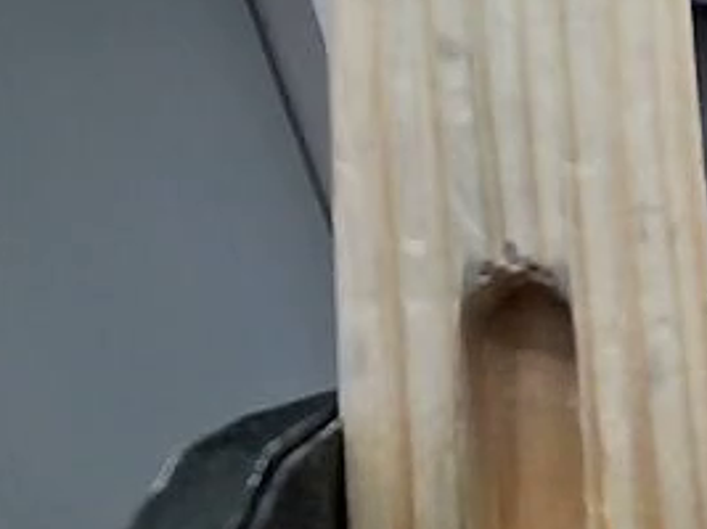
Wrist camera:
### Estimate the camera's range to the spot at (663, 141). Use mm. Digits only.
80

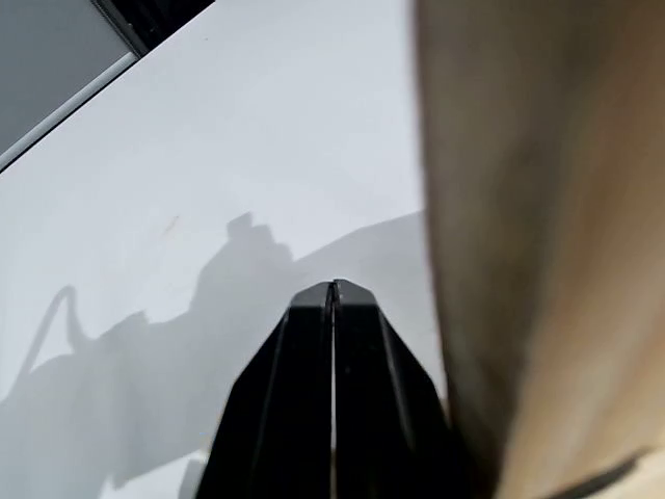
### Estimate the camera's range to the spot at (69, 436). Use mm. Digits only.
130

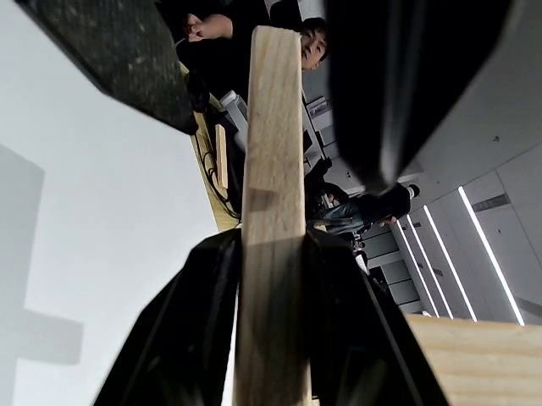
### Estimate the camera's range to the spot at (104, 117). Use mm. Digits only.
291

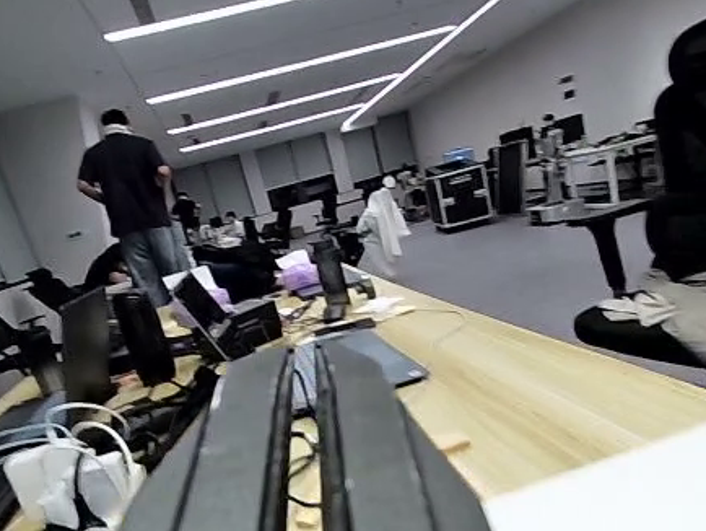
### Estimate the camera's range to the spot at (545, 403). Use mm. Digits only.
600

